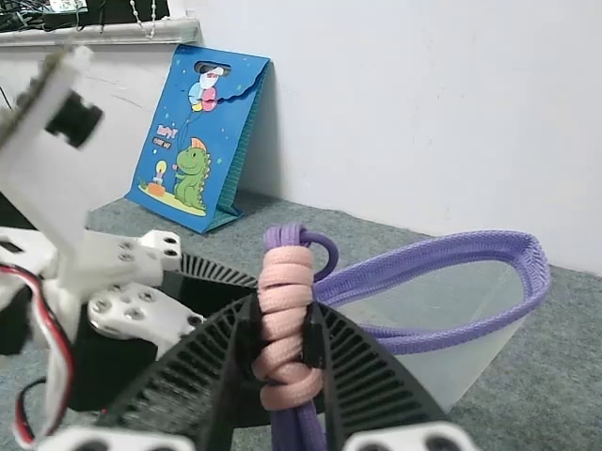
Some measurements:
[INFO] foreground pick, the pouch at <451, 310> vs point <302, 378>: Point <302, 378>
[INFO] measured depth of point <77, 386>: 13.9 centimetres
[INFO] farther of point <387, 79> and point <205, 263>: Point <387, 79>
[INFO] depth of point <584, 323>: 40.8 centimetres
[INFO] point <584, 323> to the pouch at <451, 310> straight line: 12.1 centimetres
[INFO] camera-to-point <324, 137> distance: 60.5 centimetres
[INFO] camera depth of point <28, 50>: 97.1 centimetres
